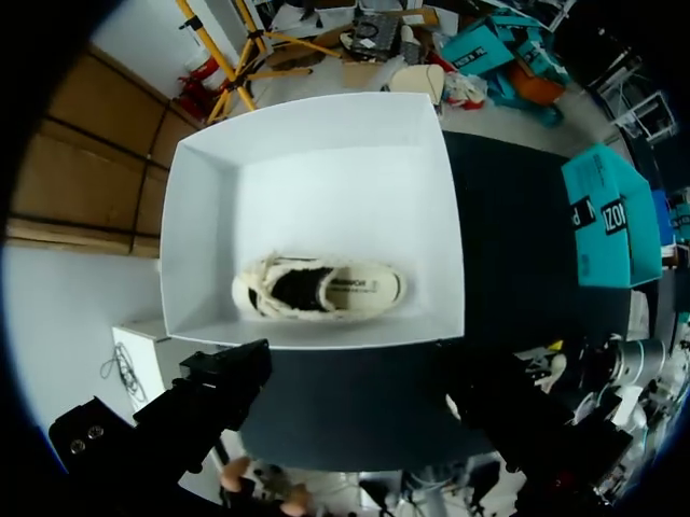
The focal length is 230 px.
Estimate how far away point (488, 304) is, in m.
0.337
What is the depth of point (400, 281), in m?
0.310
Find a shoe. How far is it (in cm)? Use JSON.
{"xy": [281, 288], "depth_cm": 30.0}
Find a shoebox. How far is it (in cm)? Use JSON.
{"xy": [343, 177], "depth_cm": 36.0}
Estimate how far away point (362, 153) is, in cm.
36.0
